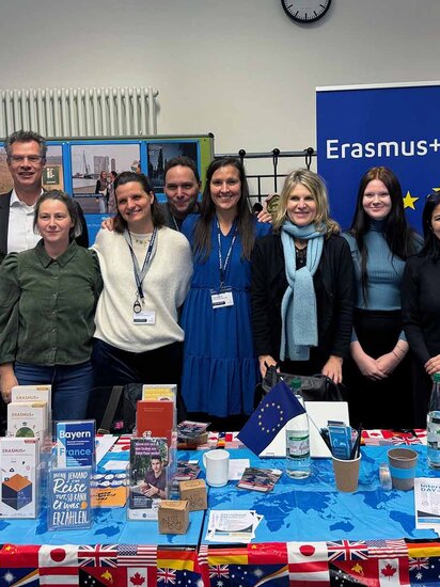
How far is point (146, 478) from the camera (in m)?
1.60
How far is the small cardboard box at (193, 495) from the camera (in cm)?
156.8
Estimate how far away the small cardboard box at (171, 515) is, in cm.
146.8
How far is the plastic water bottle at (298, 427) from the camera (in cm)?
176.2
